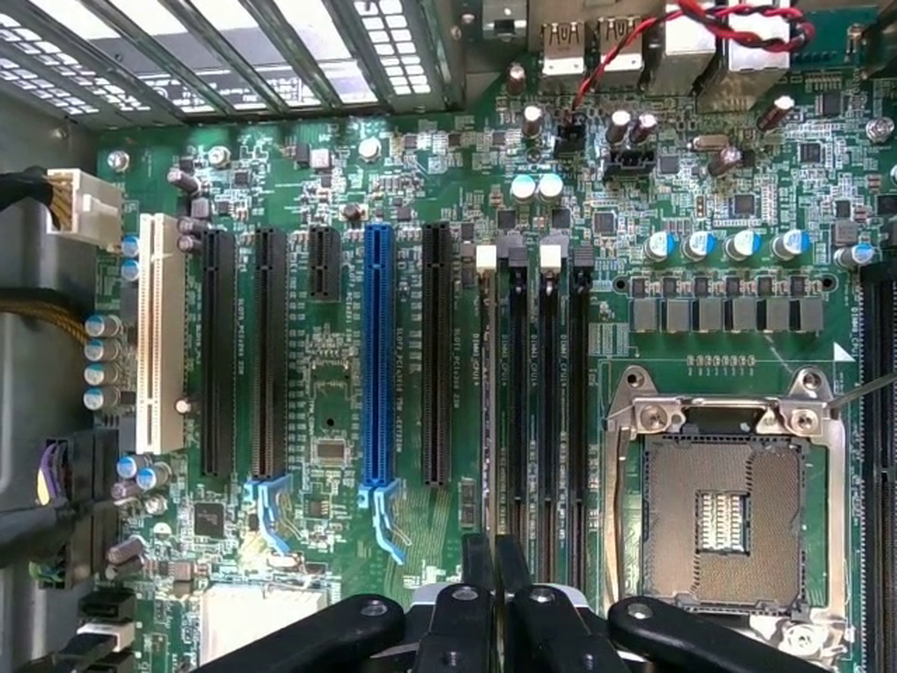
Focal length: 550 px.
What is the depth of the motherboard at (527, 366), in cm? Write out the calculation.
Actual size ≈ 26.5 cm
Endpoints: (119, 366), (862, 366)
Size in pixels = 862 - 119 = 743 px
Depth = focal length × actual size / size in pixels = 550 × 26.5 / 743 = 19.6 cm
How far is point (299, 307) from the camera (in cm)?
20.5
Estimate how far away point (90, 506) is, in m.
0.19
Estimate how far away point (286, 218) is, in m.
0.21
